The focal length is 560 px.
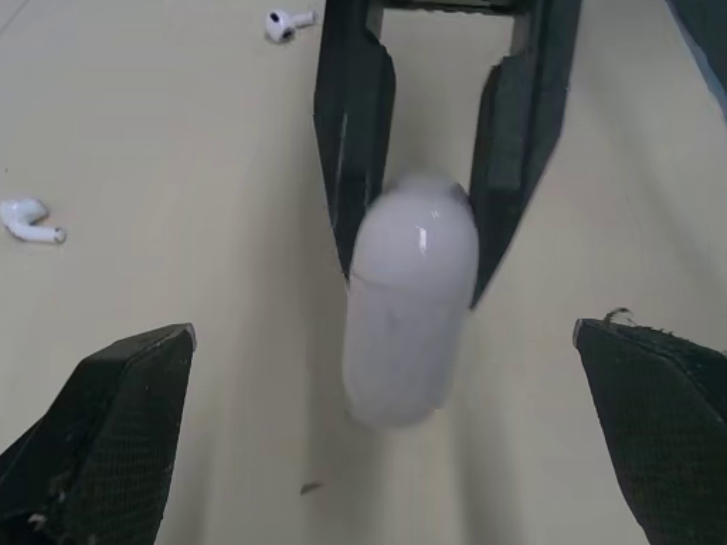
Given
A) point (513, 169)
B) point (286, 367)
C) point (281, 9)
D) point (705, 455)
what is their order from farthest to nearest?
point (281, 9)
point (286, 367)
point (513, 169)
point (705, 455)

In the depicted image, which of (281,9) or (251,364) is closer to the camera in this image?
(251,364)

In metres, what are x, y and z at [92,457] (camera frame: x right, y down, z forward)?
(-0.031, 0.021, 0.061)

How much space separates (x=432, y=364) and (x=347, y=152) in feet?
0.137

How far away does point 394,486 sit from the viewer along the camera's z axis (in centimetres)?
15.1

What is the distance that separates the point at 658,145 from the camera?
24.1cm

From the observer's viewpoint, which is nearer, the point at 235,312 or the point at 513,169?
the point at 513,169

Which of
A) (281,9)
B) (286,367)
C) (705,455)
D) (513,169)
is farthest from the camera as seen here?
(281,9)

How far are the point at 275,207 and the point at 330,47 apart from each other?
123mm

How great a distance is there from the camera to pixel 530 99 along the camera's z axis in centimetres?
10.0

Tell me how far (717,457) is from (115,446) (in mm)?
72

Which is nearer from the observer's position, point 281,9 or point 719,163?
point 719,163

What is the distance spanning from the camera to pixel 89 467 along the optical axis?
61mm

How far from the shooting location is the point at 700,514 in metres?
0.066

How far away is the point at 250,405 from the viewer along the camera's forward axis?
0.554 ft

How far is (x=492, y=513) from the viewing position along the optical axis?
14.5cm

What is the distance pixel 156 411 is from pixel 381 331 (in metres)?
0.035

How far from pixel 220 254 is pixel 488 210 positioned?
0.139 m

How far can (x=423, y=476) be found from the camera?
0.501 ft

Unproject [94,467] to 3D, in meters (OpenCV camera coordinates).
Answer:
(-0.031, 0.023, 0.061)

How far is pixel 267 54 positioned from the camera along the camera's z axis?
303mm

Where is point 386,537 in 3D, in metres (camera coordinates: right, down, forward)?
(0.006, 0.070, 0.143)
